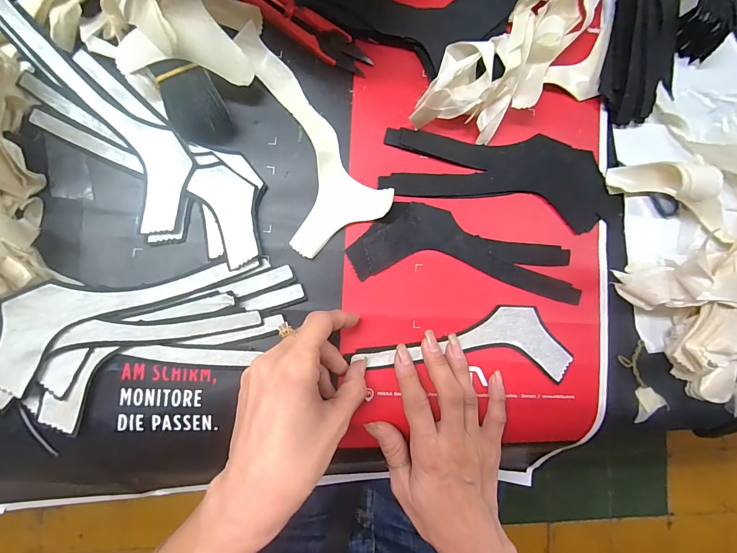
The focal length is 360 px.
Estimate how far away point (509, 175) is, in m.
0.302
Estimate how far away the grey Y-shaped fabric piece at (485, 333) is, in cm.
29.3
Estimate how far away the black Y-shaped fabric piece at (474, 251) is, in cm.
29.7
